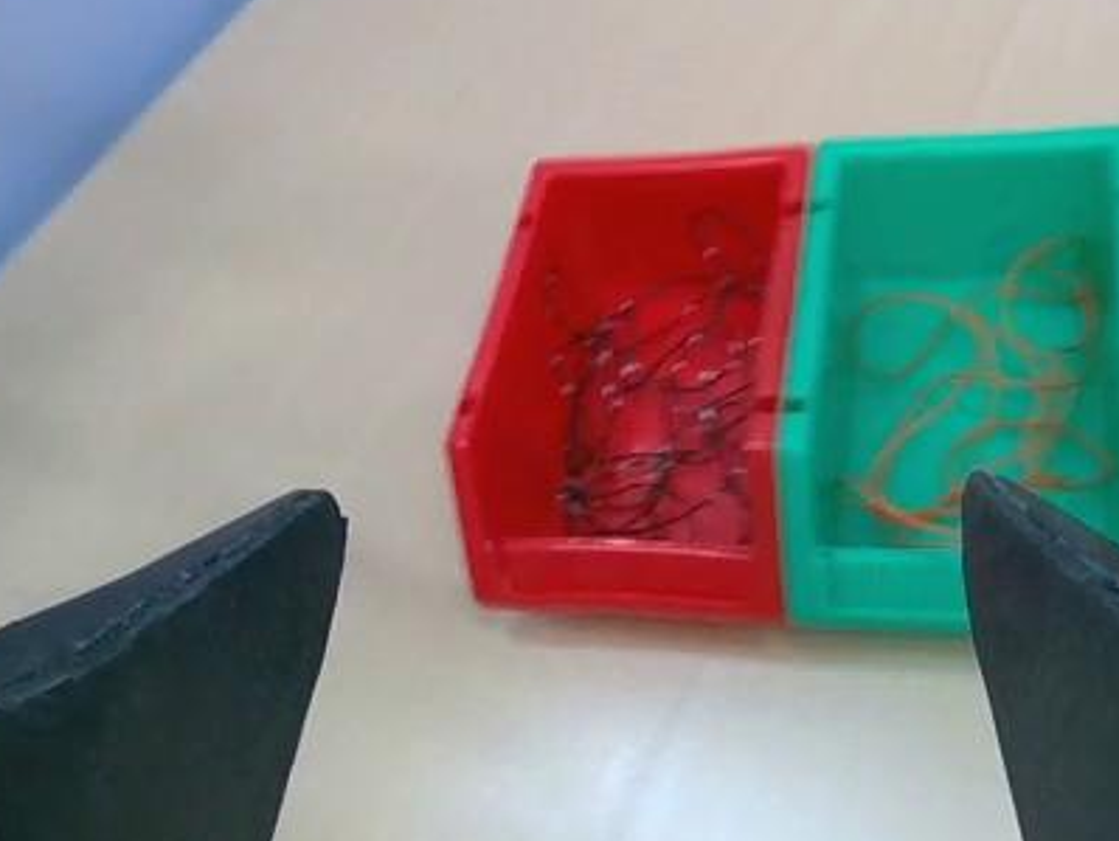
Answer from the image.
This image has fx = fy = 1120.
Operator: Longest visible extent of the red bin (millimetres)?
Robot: 181 millimeters
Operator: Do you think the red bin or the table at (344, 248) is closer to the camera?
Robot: the red bin
